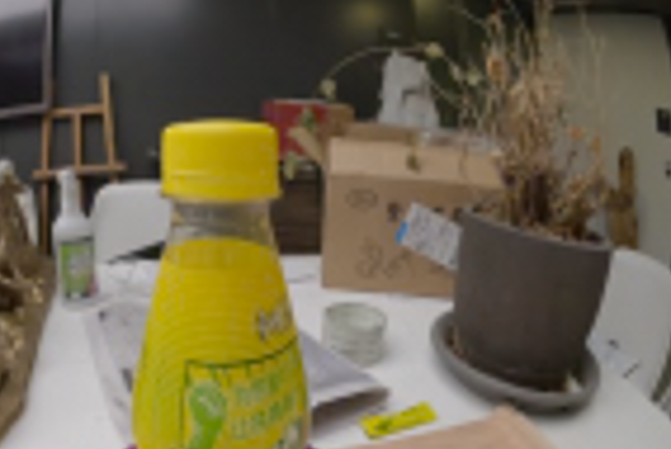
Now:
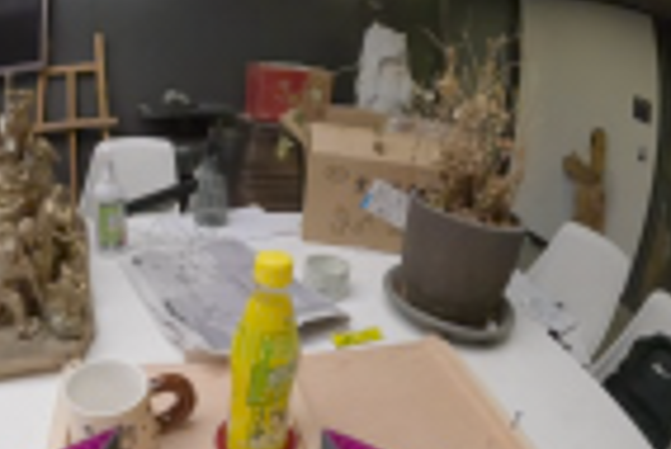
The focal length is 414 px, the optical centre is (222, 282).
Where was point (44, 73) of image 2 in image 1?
[49, 115]
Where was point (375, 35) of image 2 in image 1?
[395, 63]
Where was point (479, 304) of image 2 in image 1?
[562, 357]
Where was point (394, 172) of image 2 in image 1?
[434, 193]
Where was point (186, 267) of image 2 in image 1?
hidden
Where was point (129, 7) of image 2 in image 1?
[136, 46]
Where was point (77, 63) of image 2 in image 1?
[83, 105]
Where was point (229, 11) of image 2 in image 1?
[241, 49]
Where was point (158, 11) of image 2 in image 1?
[166, 50]
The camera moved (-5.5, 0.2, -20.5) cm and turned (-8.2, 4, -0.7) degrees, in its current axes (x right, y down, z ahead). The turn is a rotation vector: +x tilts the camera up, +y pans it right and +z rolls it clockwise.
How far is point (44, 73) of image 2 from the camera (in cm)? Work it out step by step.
In image 1: (49, 115)
Lens distortion: too large to triangulate
Estimated depth ≈ 200.2 cm
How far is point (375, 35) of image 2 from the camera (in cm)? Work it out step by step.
In image 1: (395, 63)
Lens distortion: too large to triangulate
Estimated depth ≈ 194.4 cm
